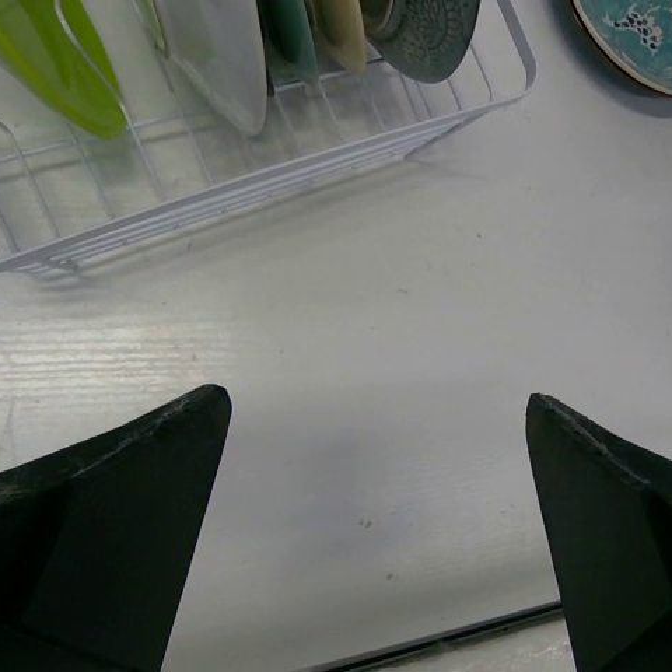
Operator: If the camera turned away from the lime green plate at (24, 34) by mistake, from which edge of the view would the lime green plate at (24, 34) leave, right or left?
Robot: Left
Operator: Does the part of the lime green plate at (24, 34) fall inside the left half of the frame?
Robot: Yes
Operator: Cutting the print down the middle and keeping only the right piece, would you still have most of the rack at (46, 196)?
Robot: No
